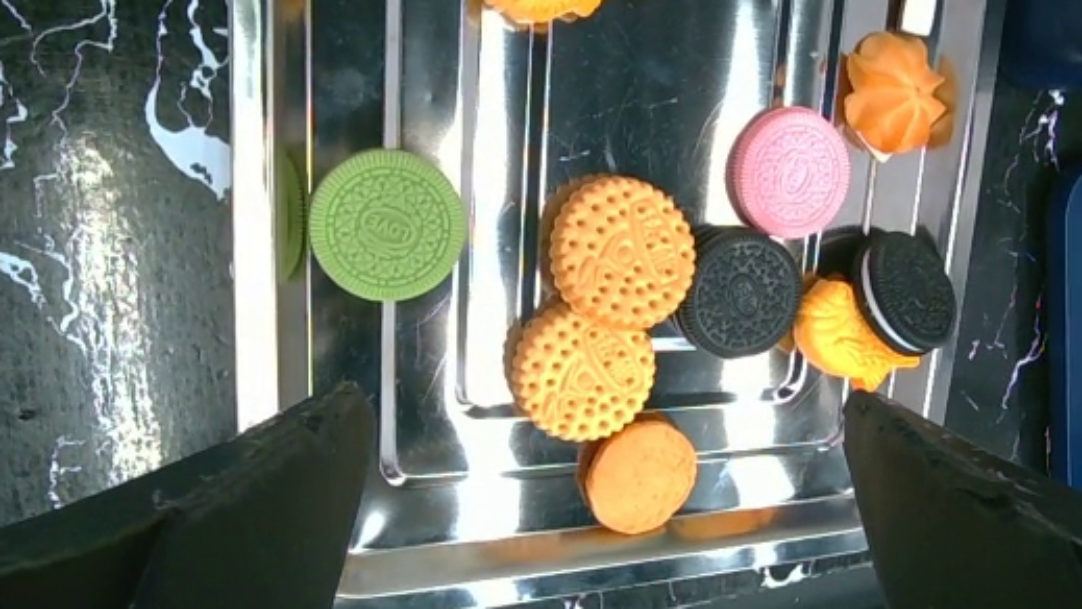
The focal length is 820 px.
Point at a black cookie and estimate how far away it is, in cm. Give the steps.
Position in the image: (741, 305)
Endpoints: (725, 356), (758, 231)
Size in the image = √((758 − 725)² + (356 − 231)²) = 129 px
Real size ≈ 4.4 cm
Distance from the camera = focal length × real size ÷ size in the image = 820 × 4.4 ÷ 129 = 28.0 cm
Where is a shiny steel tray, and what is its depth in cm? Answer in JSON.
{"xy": [365, 44], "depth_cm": 23.1}
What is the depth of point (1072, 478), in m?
0.365
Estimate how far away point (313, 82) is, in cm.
22.7
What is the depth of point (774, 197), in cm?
28.0
